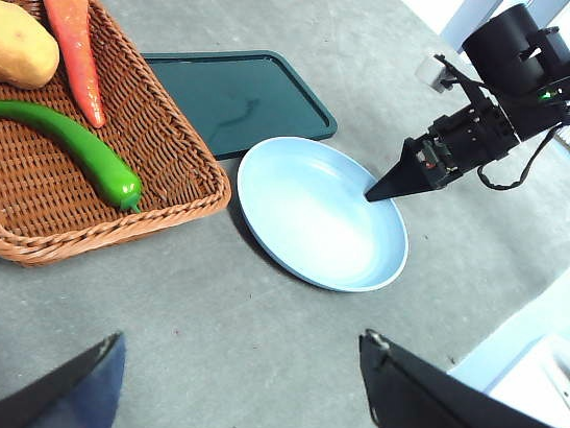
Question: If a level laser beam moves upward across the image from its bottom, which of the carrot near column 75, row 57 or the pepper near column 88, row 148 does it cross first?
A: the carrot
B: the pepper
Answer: B

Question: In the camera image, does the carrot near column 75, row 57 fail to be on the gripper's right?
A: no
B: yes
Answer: B

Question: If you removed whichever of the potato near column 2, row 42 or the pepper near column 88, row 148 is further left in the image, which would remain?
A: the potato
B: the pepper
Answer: B

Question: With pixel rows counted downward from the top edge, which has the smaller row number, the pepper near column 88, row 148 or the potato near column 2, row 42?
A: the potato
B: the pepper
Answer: A

